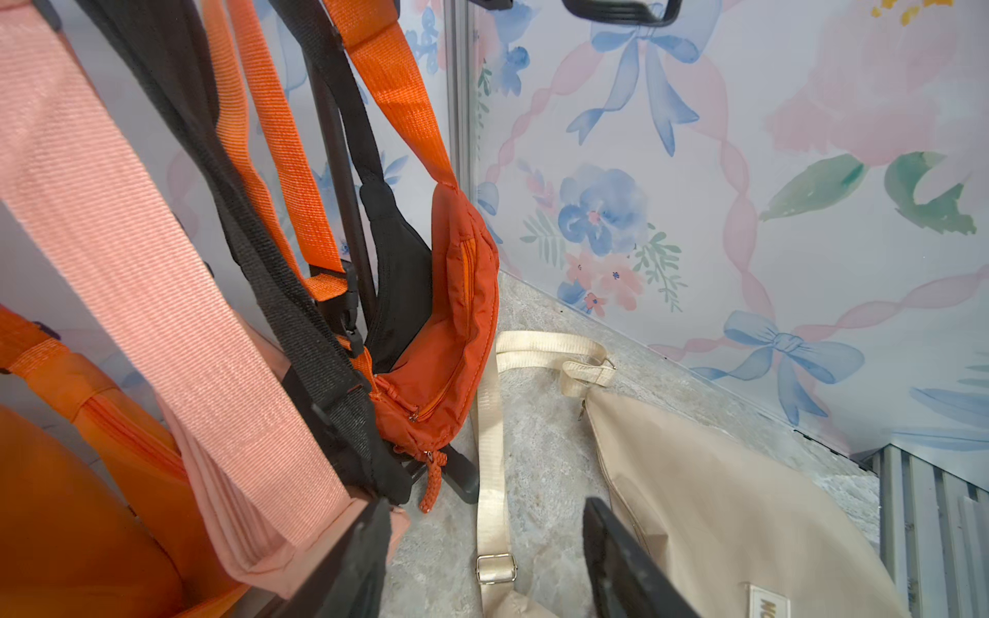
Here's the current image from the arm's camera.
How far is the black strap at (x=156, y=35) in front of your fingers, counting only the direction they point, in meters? about 0.099 meters
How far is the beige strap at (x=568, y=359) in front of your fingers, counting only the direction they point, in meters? about 0.351 meters
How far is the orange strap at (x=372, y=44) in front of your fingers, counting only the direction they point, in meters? about 0.204 meters
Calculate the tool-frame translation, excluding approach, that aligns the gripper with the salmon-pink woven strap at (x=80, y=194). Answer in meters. 0.141 meters to the left and 0.069 meters up
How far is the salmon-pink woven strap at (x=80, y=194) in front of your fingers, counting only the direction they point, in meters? about 0.062 meters
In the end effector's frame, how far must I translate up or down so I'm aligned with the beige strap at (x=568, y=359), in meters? 0.188 meters down
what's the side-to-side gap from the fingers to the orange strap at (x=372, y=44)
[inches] 2.8 inches to the left
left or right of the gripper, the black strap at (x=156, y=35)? left
